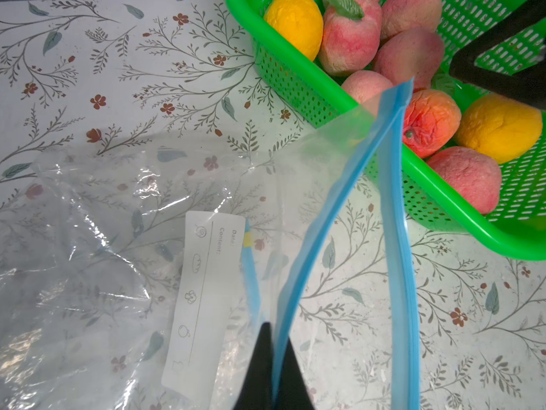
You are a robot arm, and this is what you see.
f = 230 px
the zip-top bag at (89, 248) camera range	22.2 centimetres
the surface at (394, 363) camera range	22.1 centimetres
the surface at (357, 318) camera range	23.5 centimetres
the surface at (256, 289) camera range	23.0 centimetres
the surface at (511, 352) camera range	24.5 centimetres
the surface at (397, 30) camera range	26.5 centimetres
